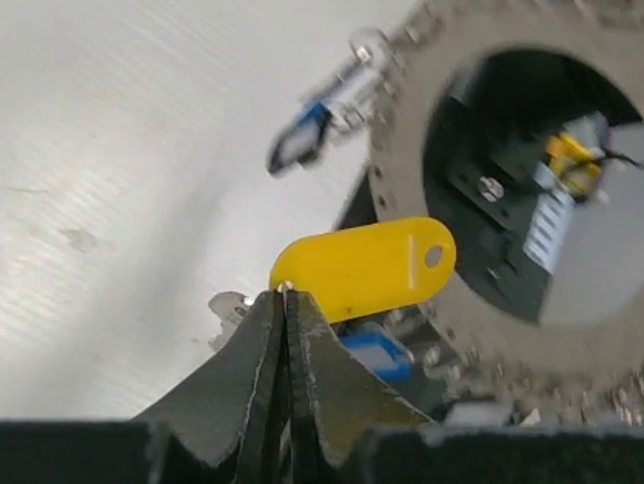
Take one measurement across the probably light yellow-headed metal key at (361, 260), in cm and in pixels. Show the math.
Physical size ≈ 2.2 cm
Edges: (354, 229), (373, 313)
Size in the image = sqrt((373 - 354)^2 + (313 - 229)^2) = 86 px
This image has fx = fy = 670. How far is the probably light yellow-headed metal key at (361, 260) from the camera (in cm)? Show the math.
Depth = focal length * physical size / size in the image = 670 * 2.2 / 86 = 17.1 cm
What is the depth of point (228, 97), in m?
0.363
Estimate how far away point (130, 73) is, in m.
0.338
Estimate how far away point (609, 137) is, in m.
0.490
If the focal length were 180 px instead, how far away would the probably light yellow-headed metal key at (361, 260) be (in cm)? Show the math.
Depth = focal length * physical size / size in the image = 180 * 2.2 / 86 = 4.6 cm
